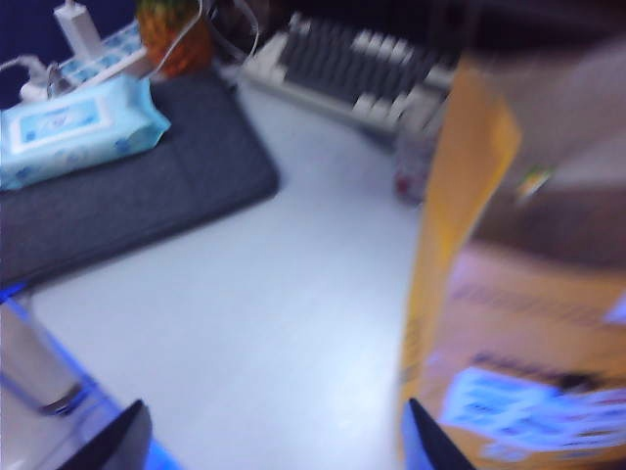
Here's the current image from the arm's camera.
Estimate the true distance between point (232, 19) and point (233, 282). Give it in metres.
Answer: Straight line: 0.451 metres.
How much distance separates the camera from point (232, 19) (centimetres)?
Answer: Close to 69.4 centimetres.
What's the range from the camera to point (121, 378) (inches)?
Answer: The depth is 16.0 inches.
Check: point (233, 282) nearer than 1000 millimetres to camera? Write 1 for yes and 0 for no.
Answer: 1
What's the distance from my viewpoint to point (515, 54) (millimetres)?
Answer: 572 millimetres.
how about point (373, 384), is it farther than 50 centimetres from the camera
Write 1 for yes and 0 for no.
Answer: 0
